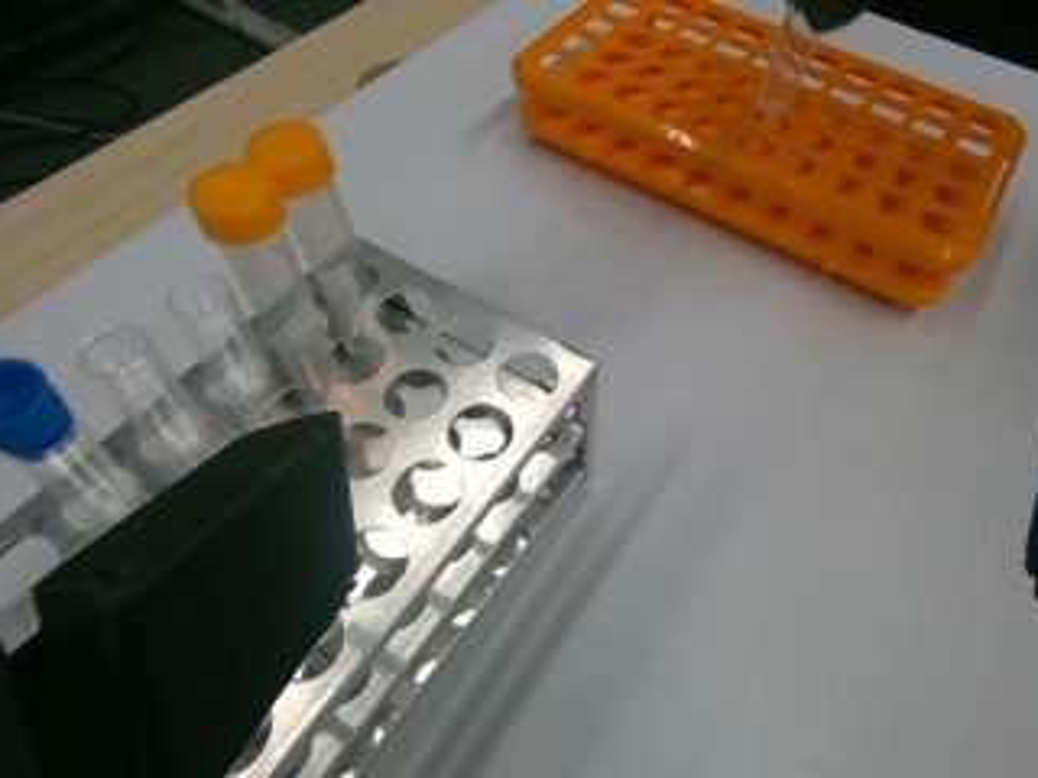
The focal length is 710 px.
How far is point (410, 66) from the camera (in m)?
0.424
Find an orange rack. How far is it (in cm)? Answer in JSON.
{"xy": [844, 153], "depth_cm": 33.8}
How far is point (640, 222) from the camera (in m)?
0.363
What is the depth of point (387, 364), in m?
0.213
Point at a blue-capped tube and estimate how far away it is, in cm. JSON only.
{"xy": [14, 403], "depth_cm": 13.9}
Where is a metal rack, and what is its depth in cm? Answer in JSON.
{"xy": [475, 439], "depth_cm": 20.4}
